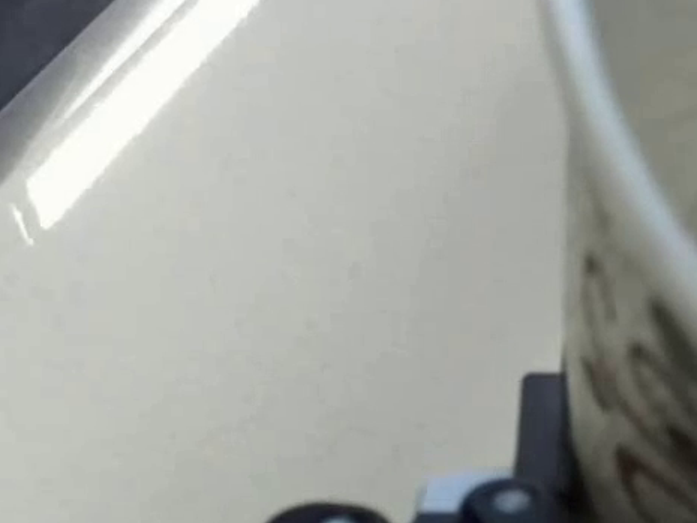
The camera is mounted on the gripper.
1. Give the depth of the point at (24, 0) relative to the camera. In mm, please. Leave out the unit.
1309
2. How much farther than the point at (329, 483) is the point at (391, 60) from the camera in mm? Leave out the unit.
44
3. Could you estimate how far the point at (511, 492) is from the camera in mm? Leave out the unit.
121
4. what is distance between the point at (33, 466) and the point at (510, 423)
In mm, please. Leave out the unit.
75
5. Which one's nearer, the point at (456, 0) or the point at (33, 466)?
point at (33, 466)
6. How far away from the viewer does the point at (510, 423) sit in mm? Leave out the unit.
186
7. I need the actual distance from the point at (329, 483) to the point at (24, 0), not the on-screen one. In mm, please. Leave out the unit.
1222
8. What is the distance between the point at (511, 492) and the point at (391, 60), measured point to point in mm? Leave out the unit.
123
